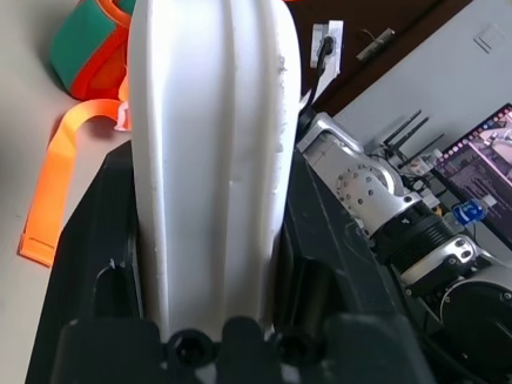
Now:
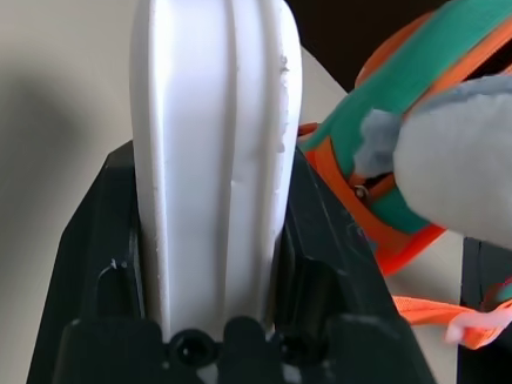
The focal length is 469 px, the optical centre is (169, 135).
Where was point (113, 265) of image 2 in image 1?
on the gripper
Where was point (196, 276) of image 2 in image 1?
moved
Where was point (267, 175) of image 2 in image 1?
moved
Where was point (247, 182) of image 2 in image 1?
moved
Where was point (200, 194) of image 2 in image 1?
moved
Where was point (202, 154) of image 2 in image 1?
moved
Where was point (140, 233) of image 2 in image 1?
on the gripper
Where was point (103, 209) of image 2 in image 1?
on the gripper
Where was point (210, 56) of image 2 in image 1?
moved
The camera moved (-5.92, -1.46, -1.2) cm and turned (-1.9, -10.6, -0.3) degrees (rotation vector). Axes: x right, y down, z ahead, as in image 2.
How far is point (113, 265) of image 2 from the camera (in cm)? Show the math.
Same point in image 1: it moves with the camera, so can't triangulate
Depth ≈ 7.5 cm
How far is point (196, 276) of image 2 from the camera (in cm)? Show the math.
Same point in image 1: it moved, so can't triangulate
Depth ≈ 8.7 cm
